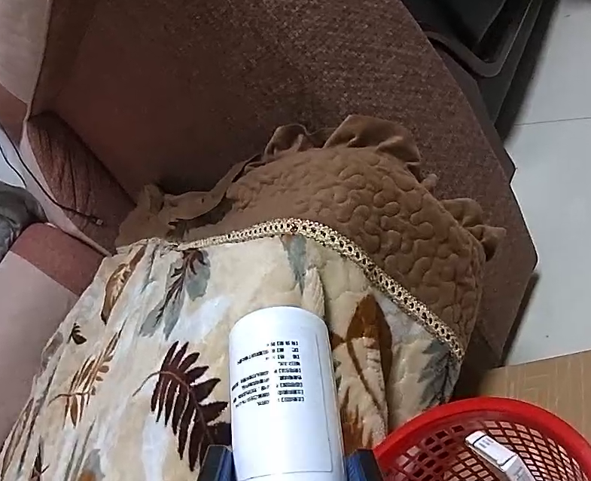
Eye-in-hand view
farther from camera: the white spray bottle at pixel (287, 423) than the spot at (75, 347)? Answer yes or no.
No

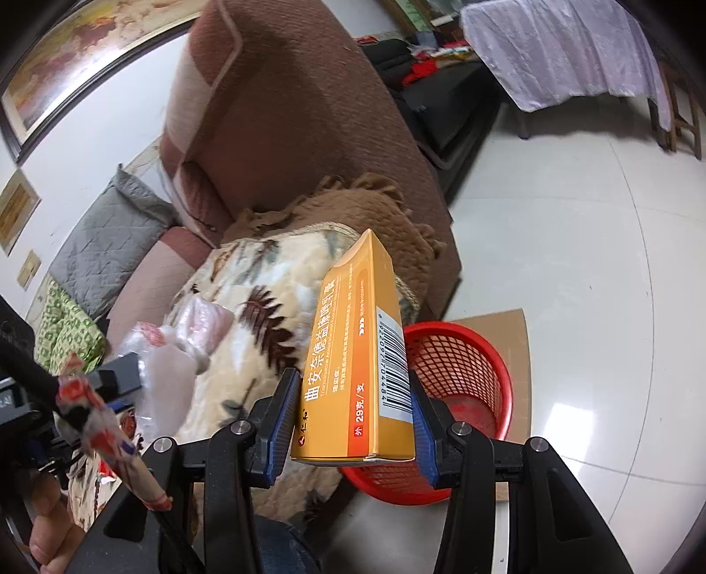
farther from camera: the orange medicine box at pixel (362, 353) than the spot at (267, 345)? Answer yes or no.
No

